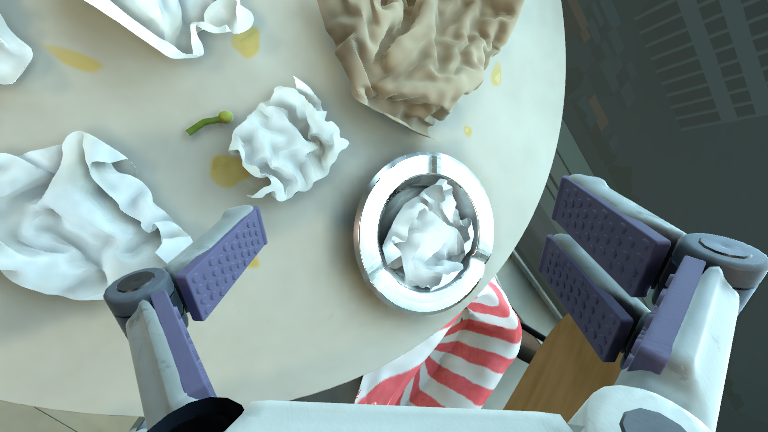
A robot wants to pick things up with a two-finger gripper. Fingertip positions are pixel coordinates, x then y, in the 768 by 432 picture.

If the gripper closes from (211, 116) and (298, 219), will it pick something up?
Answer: Yes

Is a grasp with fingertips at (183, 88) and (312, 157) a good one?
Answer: No

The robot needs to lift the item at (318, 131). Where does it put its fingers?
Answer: [[224, 112], [341, 177]]

